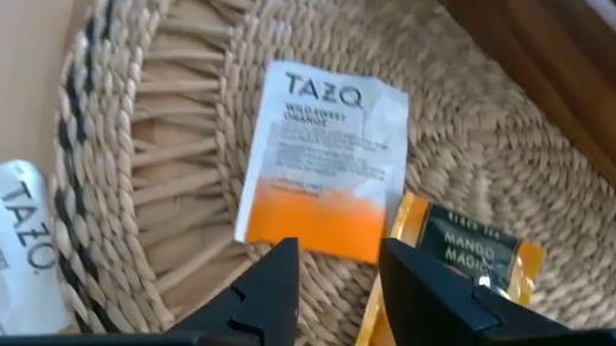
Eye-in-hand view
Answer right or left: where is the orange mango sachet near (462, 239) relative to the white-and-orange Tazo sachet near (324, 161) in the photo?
right
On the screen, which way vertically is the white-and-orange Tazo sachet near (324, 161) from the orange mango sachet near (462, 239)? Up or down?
up
